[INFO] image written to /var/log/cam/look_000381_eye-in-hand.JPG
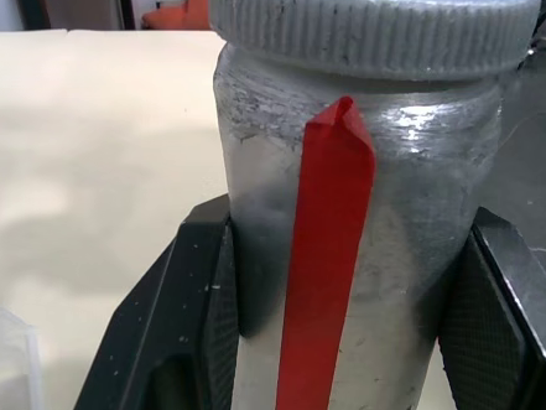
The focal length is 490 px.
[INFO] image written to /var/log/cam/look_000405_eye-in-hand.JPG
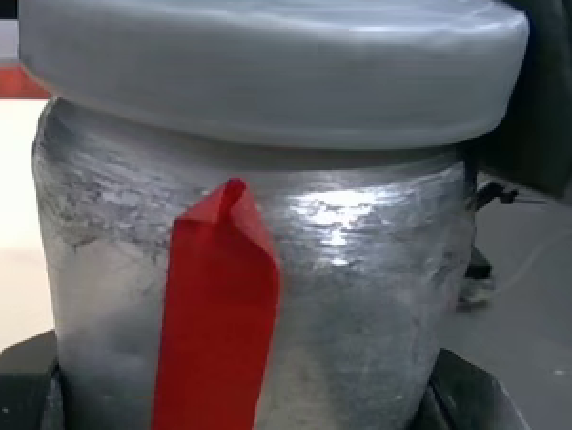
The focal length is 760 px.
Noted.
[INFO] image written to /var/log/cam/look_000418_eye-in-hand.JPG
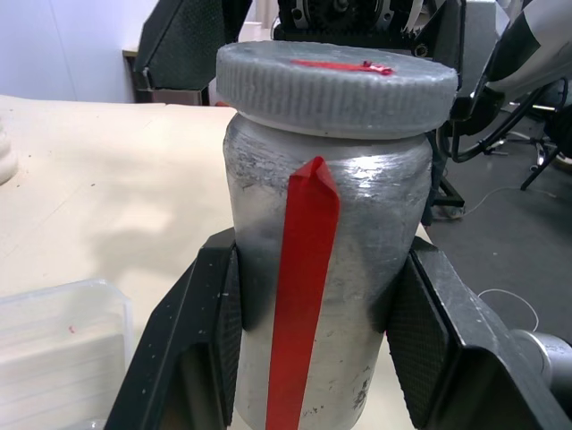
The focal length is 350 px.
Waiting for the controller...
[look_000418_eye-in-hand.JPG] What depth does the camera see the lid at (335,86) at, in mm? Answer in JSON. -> {"answer_mm": 56}
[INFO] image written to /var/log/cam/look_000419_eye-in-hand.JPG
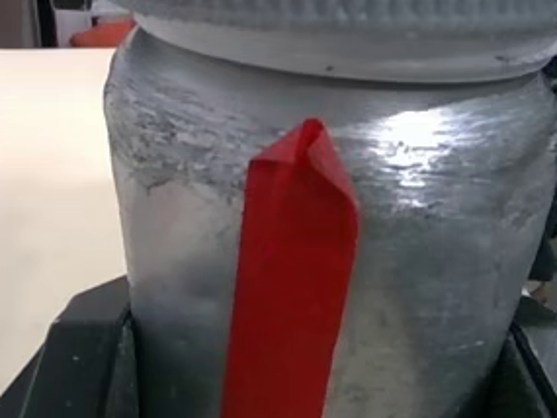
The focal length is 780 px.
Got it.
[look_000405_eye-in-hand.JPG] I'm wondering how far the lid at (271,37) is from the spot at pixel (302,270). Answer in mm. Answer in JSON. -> {"answer_mm": 19}
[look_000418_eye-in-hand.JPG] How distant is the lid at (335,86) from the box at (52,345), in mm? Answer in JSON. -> {"answer_mm": 284}
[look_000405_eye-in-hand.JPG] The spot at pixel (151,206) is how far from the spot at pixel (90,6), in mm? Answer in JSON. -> {"answer_mm": 17}
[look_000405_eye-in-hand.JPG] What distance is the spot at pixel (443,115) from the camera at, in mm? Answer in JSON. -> {"answer_mm": 65}
